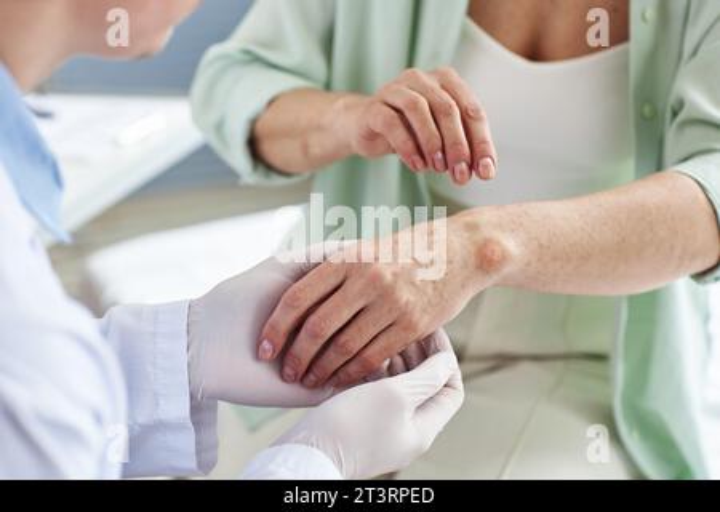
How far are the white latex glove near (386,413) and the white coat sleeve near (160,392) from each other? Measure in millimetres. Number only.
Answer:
171
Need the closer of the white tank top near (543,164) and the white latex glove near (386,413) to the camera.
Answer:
white latex glove
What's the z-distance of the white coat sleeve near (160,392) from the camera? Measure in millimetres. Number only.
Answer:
1052
